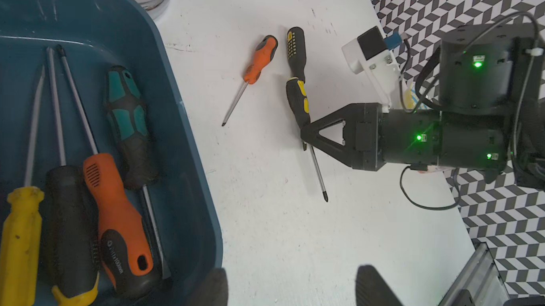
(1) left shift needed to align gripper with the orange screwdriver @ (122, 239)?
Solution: Yes
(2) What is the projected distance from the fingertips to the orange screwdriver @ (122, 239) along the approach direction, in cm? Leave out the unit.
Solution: 6.6
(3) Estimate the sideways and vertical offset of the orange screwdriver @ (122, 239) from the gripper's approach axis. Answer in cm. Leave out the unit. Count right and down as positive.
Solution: [-10.6, 6.3]
